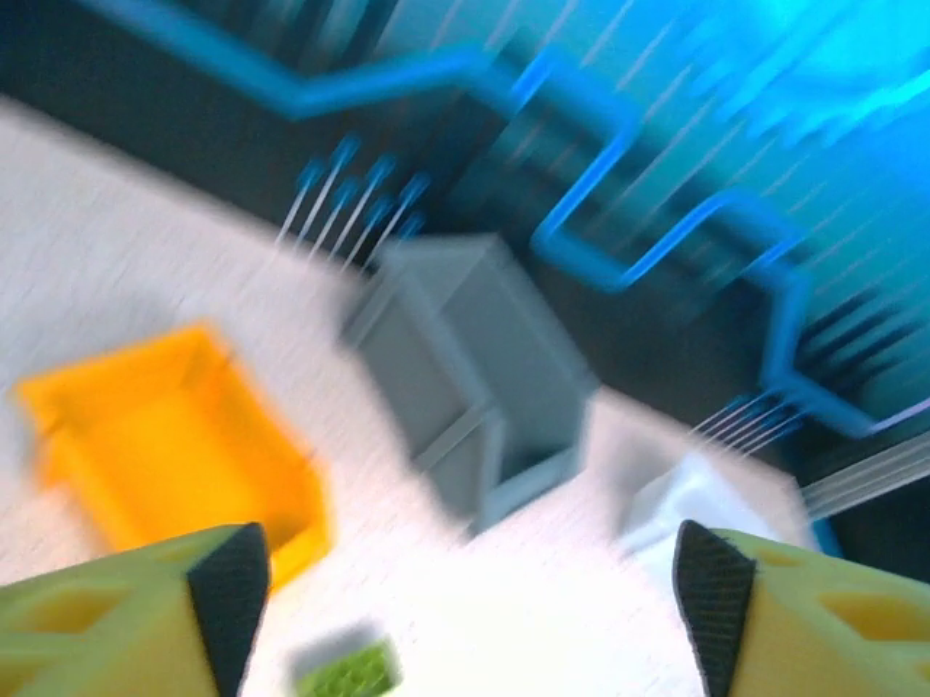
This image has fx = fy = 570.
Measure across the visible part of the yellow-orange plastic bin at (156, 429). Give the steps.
Actual size ≈ 11.9 cm
Edge pixels: (99, 526), (260, 399)
Size in pixels = sqrt((260 - 99)^2 + (526 - 399)^2) = 205 px
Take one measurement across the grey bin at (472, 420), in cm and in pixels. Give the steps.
Actual size ≈ 26.1 cm
Edge pixels: (395, 243), (546, 490)
Size in pixels = sqrt((546 - 395)^2 + (490 - 243)^2) = 289 px
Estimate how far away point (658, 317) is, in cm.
66.0
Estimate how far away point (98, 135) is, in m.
0.528
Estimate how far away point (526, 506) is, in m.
0.558
